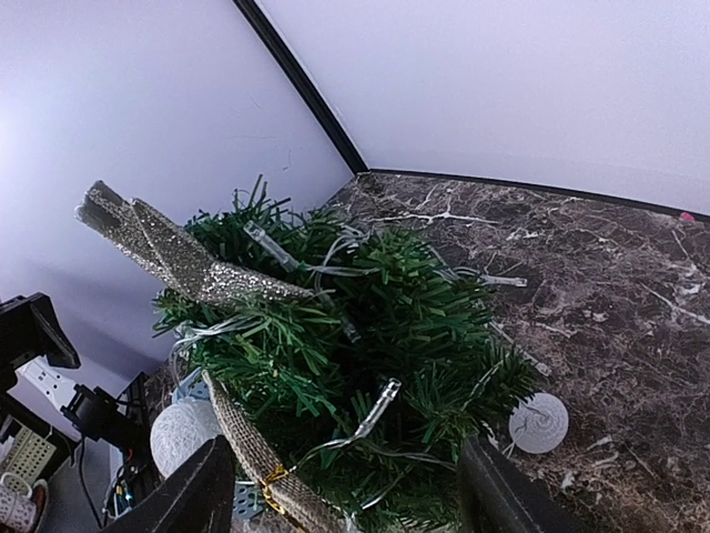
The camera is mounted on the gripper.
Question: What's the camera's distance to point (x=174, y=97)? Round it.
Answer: That's 27 inches.

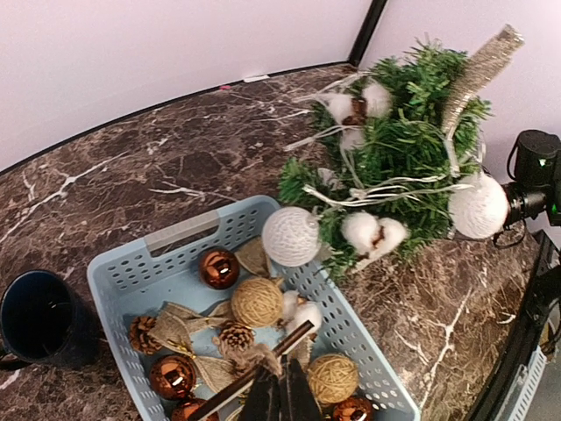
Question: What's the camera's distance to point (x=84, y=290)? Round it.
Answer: That's 12 inches.

